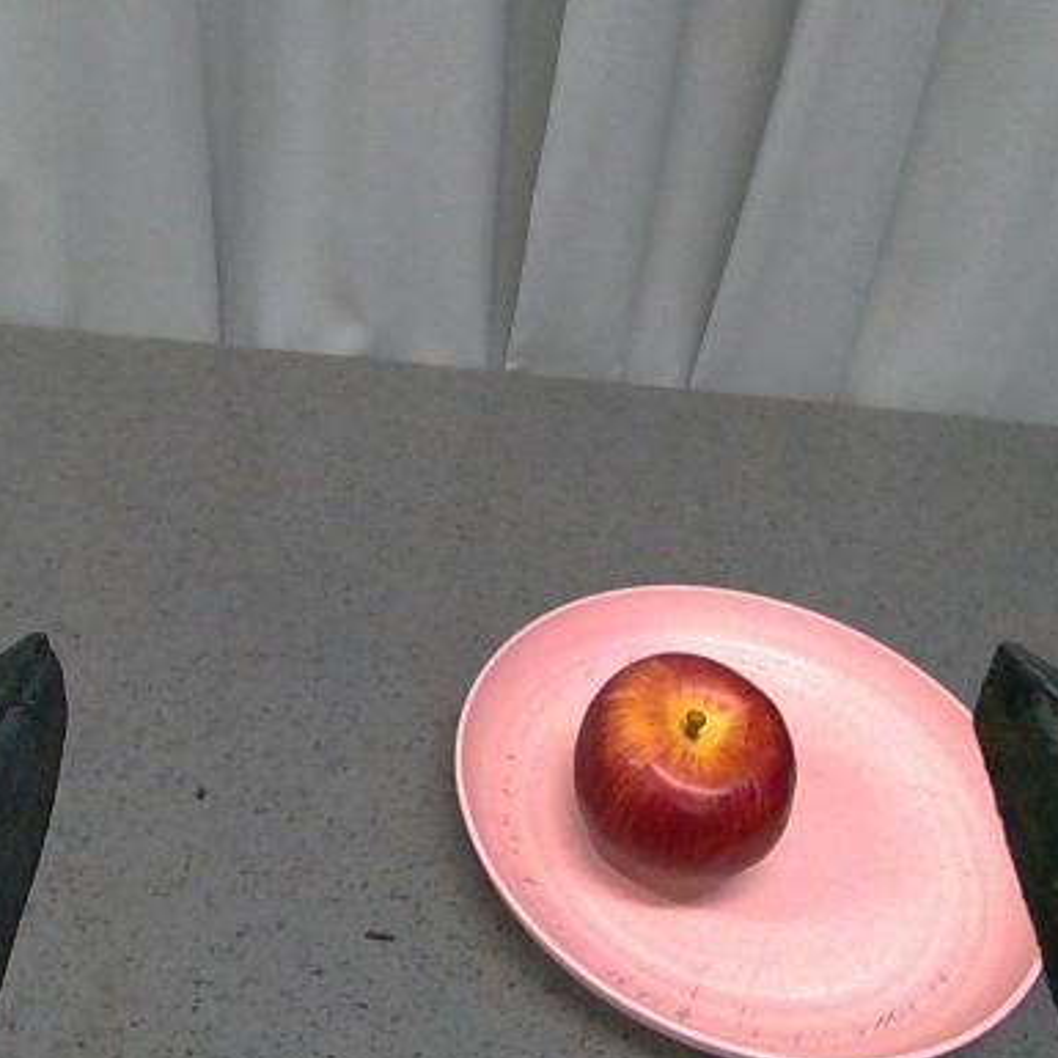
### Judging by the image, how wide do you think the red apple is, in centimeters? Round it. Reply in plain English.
The real width of the red apple is roughly 8 centimeters.

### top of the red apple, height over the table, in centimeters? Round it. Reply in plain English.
The top of the red apple is 8 centimeters above the table.

